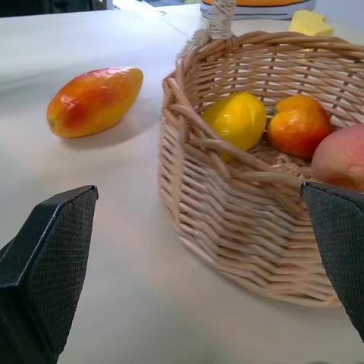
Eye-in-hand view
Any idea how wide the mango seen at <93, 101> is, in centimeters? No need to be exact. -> about 6 centimeters
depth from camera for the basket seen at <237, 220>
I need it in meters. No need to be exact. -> about 0.16 meters
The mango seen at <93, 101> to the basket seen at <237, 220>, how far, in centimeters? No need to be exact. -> about 19 centimeters
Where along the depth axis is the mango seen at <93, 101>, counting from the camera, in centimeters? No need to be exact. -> about 28 centimeters
